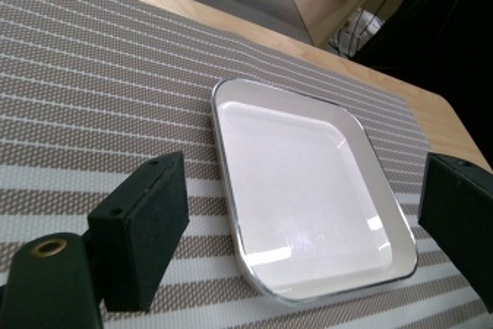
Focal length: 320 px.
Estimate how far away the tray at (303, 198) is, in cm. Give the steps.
Actual span: about 15.4 cm
Edges: (294, 92), (335, 294)
Span in the image = sqrt((335 - 294)^2 + (294 - 92)^2) = 206 px
Depth = focal length * actual span / span in the image = 320 * 15.4 / 206 = 23.9 cm
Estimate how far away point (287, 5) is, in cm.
189.7
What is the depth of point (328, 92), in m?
0.33
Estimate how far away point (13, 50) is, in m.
0.16
